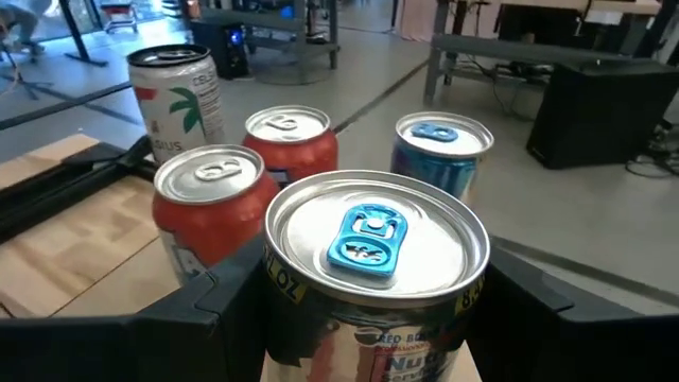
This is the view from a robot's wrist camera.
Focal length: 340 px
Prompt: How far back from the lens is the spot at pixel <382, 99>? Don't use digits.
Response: Two hundred ninety-two centimetres

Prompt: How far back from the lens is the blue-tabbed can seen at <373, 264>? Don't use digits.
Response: Seven centimetres

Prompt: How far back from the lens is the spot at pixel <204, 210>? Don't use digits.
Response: Sixteen centimetres

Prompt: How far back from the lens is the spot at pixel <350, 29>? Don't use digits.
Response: Four hundred ninety-five centimetres

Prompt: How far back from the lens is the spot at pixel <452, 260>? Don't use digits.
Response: Seven centimetres

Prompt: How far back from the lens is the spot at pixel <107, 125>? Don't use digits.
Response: Two hundred forty-nine centimetres

